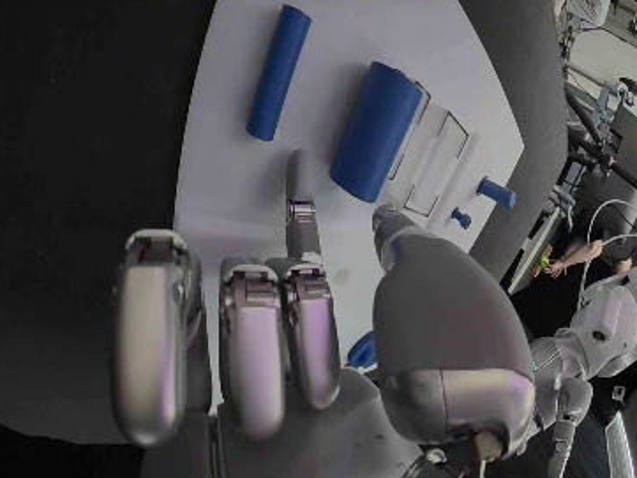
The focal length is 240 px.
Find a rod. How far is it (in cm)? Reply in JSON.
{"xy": [277, 71], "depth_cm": 9.2}
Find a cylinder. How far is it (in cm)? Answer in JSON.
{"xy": [376, 129], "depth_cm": 11.9}
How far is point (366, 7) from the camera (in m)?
0.107
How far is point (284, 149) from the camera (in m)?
0.126
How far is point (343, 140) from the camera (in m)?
0.131
